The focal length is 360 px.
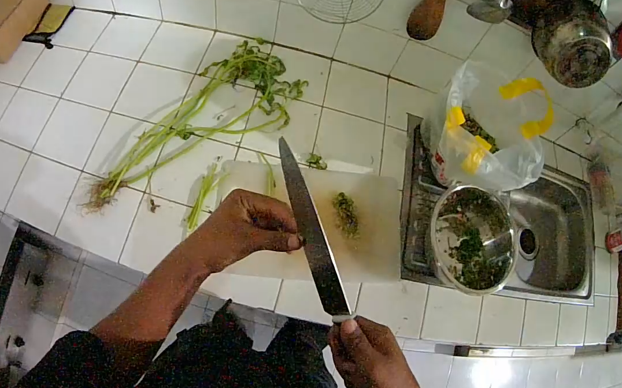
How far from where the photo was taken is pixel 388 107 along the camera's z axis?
846mm

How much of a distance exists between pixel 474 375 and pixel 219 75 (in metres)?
1.842

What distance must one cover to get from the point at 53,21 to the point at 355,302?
1074 mm

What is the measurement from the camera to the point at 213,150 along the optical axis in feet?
2.356

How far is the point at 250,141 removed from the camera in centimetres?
74.1

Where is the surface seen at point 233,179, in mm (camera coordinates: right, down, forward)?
(-153, -28, 697)

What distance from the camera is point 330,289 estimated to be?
1.152ft

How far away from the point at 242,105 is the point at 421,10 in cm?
44.4

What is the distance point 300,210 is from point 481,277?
0.578 metres

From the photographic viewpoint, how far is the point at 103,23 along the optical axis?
0.769 metres

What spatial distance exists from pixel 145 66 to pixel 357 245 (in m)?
0.636

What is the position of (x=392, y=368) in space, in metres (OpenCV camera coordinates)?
(0.090, 0.181, 0.335)

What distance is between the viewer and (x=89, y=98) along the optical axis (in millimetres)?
687

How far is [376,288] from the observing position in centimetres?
69.9

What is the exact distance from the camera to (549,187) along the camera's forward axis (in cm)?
104.3

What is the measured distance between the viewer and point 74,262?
4.061ft

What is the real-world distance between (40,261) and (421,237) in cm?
132.0

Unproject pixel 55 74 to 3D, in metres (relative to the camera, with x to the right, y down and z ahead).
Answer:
(-0.635, -0.293, 0.689)
